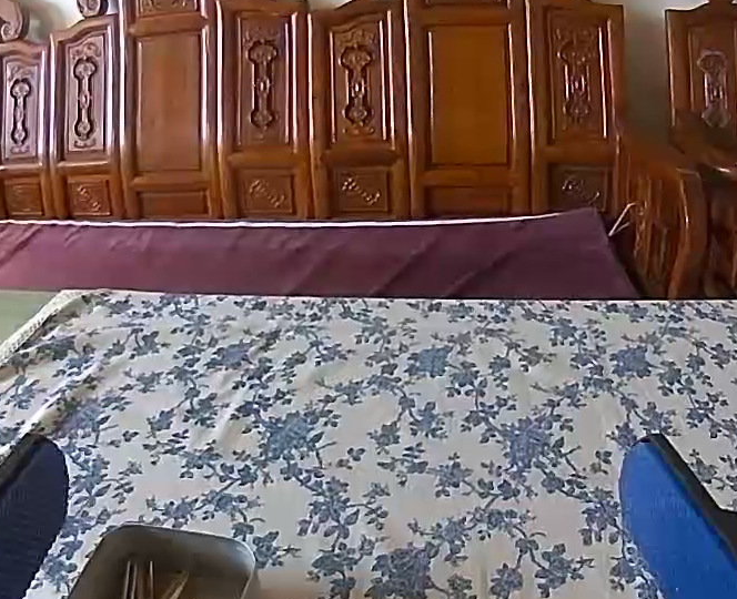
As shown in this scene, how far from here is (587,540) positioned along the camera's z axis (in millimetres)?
507

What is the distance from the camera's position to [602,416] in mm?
653

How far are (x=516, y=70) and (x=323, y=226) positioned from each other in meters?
0.542

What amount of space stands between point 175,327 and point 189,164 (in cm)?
82.4

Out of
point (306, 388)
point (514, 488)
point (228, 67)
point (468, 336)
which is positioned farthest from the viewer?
point (228, 67)

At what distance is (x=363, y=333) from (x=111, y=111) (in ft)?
3.634

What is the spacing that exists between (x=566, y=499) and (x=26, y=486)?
52.9cm

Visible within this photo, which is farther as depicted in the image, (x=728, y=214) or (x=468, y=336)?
(x=728, y=214)

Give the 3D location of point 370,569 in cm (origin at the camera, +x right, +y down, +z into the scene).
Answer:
(0.2, 20.9, 50.0)

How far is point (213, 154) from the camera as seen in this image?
1.557 meters

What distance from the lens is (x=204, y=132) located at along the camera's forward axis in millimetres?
1549

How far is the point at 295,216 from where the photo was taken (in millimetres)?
1558

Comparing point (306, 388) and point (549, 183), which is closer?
point (306, 388)

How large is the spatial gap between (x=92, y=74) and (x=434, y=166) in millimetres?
893

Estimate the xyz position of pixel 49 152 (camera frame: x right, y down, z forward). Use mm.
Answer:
(-840, -379, 1635)

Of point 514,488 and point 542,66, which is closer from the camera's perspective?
point 514,488

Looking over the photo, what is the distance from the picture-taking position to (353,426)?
0.667 metres

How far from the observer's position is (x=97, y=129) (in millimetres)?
1597

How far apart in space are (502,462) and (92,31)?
1.494m

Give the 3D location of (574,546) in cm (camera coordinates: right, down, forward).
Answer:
(16.4, 19.8, 50.3)

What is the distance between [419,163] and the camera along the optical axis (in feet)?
4.857

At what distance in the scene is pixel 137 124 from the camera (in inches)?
62.05

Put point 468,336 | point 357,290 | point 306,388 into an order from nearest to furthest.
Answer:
1. point 306,388
2. point 468,336
3. point 357,290
